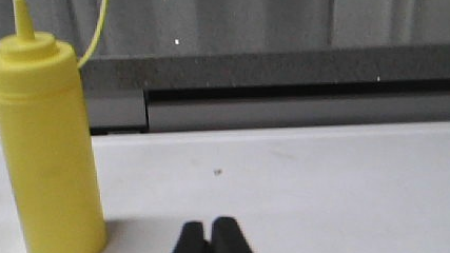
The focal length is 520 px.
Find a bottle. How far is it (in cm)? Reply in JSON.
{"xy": [37, 100], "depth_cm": 34.1}
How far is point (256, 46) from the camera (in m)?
0.584
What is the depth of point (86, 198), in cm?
39.3
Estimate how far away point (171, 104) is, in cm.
61.2
